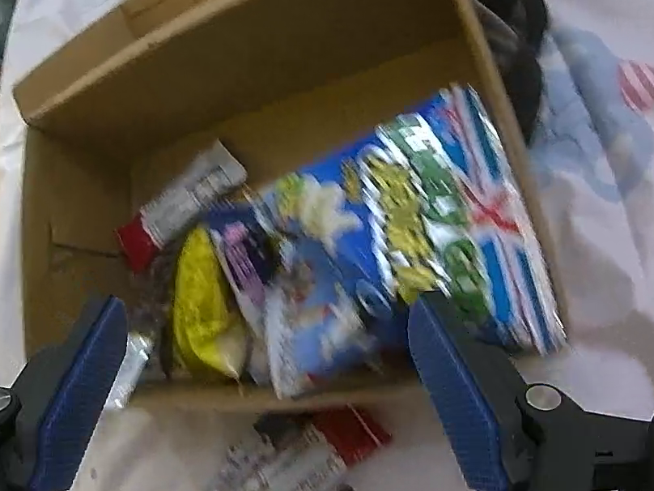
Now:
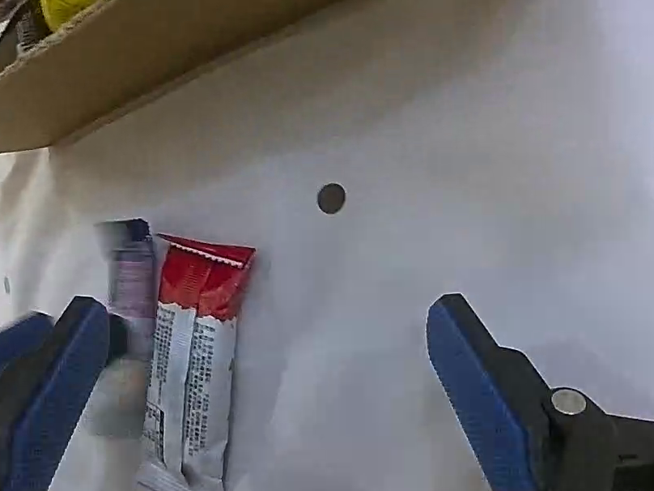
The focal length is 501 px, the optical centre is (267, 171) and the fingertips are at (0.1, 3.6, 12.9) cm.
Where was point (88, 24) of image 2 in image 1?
[224, 407]
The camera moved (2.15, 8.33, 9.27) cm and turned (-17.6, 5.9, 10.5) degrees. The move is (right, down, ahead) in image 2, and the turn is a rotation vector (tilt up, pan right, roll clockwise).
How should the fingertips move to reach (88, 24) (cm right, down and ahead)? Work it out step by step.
Same point in image 1: (224, 407)
Lens distortion: too large to triangulate
Depth by eye ≈ 13.1 cm
Right of the camera ≈ -5.1 cm
Down from the camera ≈ -4.2 cm
From the fingertips = (right, down, depth) - fingertips = (-5.1, -4.2, 13.1) - (0.1, 3.6, 12.9) = (-5.2, -7.8, 0.2) cm
Would the fingertips close on that exact spot? no
